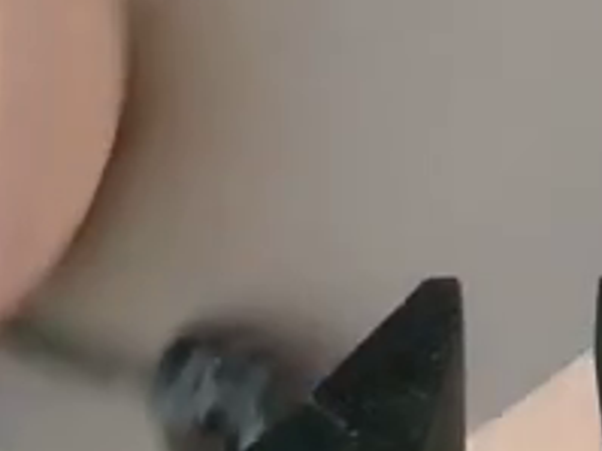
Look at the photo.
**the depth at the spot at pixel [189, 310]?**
Close to 10.0 in.

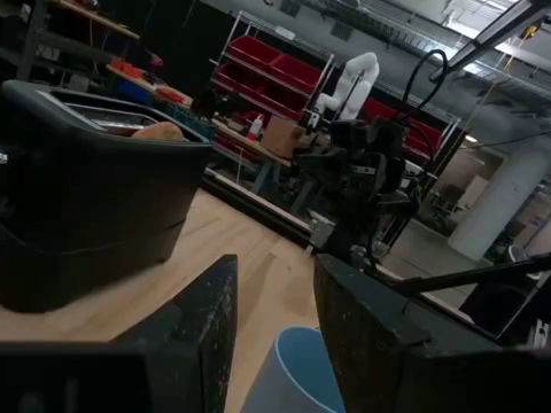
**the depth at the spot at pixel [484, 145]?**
Close to 193.7 in.

